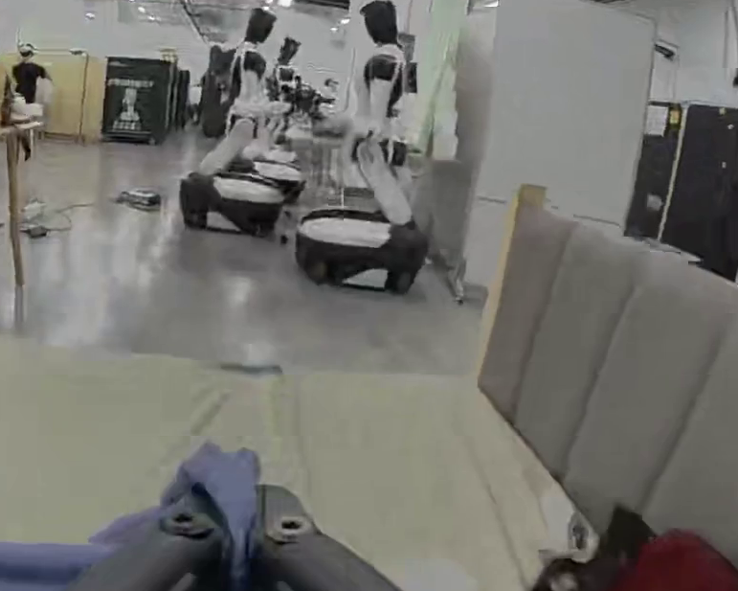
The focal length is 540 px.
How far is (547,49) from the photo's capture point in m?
2.703

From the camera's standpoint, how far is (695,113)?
3600 mm

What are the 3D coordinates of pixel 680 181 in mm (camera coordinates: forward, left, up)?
(3775, -2433, 804)

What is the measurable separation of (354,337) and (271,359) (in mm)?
452

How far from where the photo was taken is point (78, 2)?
244.65 inches

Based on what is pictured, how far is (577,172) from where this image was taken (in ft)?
9.657

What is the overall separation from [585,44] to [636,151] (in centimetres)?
67.7

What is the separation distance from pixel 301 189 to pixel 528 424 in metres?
3.580

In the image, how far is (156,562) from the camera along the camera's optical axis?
0.077m

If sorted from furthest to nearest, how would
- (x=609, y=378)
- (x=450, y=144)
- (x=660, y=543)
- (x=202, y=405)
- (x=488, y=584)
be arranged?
(x=450, y=144) > (x=202, y=405) > (x=609, y=378) > (x=488, y=584) > (x=660, y=543)

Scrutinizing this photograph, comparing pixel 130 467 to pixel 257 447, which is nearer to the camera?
pixel 130 467

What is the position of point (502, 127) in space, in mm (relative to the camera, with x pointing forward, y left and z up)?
(2850, -749, 888)

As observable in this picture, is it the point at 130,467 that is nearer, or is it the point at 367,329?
the point at 130,467

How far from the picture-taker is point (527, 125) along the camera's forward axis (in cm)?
284.9

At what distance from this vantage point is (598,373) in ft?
2.274

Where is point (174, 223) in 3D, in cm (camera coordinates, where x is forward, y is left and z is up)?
(357.9, 133.8, 49.5)

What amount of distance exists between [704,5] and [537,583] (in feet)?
25.288

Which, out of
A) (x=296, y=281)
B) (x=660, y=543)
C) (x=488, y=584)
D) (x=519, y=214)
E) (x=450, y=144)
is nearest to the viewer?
(x=660, y=543)

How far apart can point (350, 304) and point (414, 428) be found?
6.282ft

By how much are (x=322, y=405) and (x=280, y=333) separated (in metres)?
1.435

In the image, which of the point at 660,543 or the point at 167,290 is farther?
the point at 167,290

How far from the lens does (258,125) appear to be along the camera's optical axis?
3.532 m

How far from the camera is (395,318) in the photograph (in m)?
2.644
